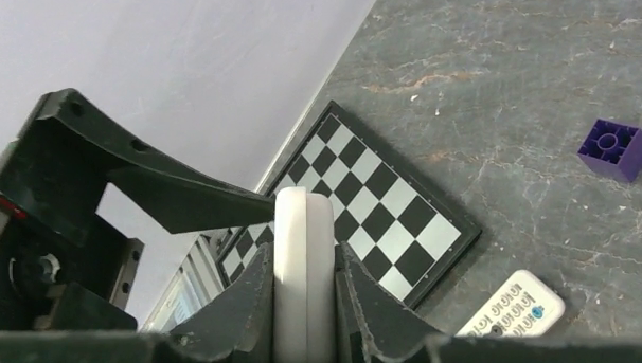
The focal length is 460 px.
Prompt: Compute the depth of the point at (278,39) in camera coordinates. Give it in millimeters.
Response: 738 mm

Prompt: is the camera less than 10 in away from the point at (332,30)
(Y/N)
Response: N

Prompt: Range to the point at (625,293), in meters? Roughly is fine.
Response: 0.34 m

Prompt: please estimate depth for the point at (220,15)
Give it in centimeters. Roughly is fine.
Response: 68 cm

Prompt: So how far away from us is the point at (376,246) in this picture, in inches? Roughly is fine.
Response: 20 in

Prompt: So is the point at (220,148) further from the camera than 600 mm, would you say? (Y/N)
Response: Y

